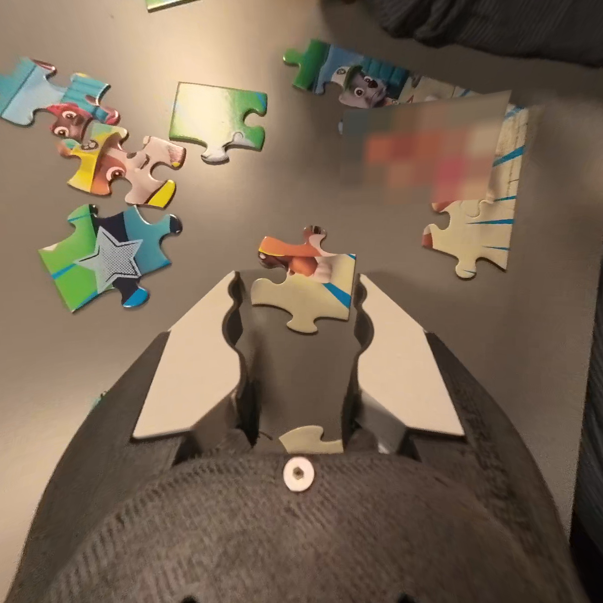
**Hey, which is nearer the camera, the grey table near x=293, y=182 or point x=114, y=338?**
Point x=114, y=338

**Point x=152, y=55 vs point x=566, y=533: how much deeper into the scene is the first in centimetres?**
3.2 cm

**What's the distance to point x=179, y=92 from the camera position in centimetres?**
17.0 cm

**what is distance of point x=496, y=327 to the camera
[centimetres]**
16.1 cm

